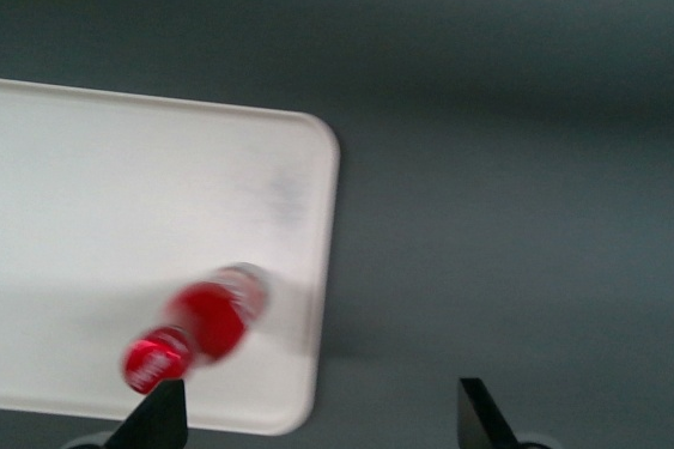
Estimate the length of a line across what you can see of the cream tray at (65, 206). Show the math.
True span ≈ 27.0 cm
Edge pixels: (119, 420), (150, 97)
Span in pixels = √((150 − 119)² + (420 − 97)²) = 324 px
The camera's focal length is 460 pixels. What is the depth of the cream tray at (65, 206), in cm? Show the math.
Distance = focal length × true span ÷ span in pixels = 460 × 27.0 ÷ 324 = 38.3 cm
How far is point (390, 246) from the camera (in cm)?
38.9
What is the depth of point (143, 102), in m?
0.38
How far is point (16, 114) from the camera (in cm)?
37.3
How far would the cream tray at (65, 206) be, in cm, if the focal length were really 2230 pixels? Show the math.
Distance = focal length × true span ÷ span in pixels = 2230 × 27.0 ÷ 324 = 185.8 cm
